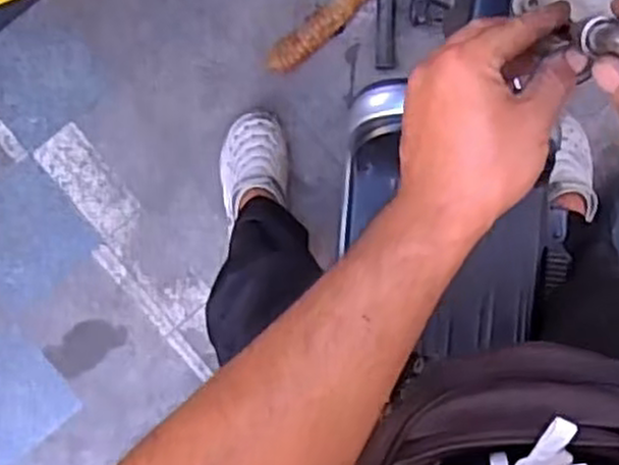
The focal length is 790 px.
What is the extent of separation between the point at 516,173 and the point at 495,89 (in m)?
0.046

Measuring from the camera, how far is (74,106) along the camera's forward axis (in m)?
1.436

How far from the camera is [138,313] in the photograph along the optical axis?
141.7 centimetres

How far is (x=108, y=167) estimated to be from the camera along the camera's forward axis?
1.429 m

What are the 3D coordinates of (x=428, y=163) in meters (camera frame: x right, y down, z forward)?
(0.062, -0.036, 0.408)

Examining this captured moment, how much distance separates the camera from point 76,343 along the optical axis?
140.6cm

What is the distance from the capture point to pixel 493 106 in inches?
15.64

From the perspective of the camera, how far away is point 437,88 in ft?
1.337

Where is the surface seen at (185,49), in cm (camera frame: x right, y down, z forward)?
(-22.2, -33.0, 142.3)

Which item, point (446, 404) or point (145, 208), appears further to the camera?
point (145, 208)

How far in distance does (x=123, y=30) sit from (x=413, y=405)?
111.6 cm

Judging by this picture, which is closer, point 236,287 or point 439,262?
point 439,262

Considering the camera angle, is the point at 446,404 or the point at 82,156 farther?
the point at 82,156

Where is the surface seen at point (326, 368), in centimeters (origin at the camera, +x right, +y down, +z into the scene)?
(0.8, 6.2, 36.2)

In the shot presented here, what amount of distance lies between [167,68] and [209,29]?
0.341 ft

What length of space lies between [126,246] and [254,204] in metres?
0.262

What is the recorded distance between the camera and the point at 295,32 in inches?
54.48

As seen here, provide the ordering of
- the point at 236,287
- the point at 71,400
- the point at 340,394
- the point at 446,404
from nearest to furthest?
the point at 340,394
the point at 446,404
the point at 236,287
the point at 71,400

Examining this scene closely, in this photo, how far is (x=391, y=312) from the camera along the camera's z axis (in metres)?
0.374

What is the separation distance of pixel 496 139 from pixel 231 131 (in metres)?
1.021

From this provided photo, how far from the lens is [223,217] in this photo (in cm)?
141.4

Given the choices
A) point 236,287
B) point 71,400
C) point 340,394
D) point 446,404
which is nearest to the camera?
point 340,394

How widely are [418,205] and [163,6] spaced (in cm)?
114.3
